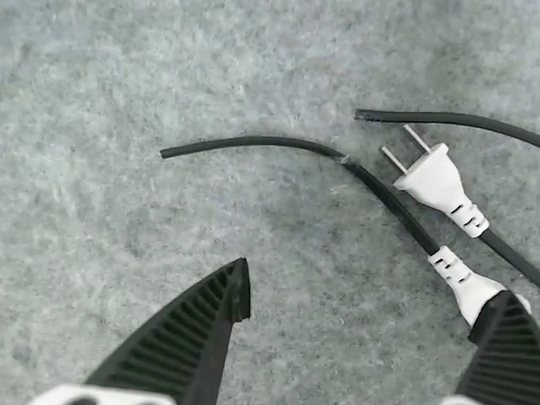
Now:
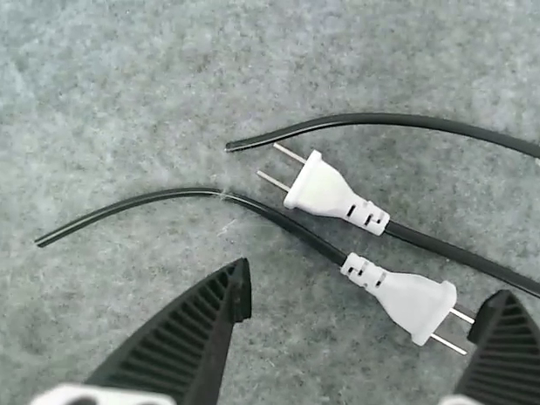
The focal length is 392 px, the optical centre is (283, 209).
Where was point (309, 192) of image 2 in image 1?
[425, 181]
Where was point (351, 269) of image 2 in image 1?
[440, 260]
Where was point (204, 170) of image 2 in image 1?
[327, 129]
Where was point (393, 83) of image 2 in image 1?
[525, 97]
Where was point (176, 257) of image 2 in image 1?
[282, 202]
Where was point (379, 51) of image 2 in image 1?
[522, 61]
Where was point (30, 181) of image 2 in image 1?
[159, 91]
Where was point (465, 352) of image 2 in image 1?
hidden
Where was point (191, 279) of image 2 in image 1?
[289, 228]
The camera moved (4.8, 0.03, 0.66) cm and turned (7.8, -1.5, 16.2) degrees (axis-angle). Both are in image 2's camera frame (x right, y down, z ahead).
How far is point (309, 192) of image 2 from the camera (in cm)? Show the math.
In image 1: (425, 181)
Lens distortion: small
Without the rotation = (425, 181) rotated by (-7.8, 1.5, -16.2) degrees = (429, 194)
Shift in x = 429 − 309 = 120 px
Pixels from centre = 429 − 283 = 146 px
Depth = (focal length × move right − pixels from centre × move ahead) / shift = (392 × 4.8 − 146 × 0.66) / 120 = (1881.6 − 96.36) / 120 = 1785.24 / 120 = 14.9 cm
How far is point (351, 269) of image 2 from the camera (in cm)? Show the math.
In image 1: (440, 260)
Lens distortion: small
Without the rotation = (440, 260) rotated by (-7.8, 1.5, -16.2) degrees = (471, 266)
Shift in x = 471 − 351 = 120 px
Pixels from centre = 471 − 283 = 188 px
Depth = (focal length × move right − pixels from centre × move ahead) / shift = (392 × 4.8 − 188 × 0.66) / 120 = (1881.6 − 124.08) / 120 = 1757.52 / 120 = 14.6 cm
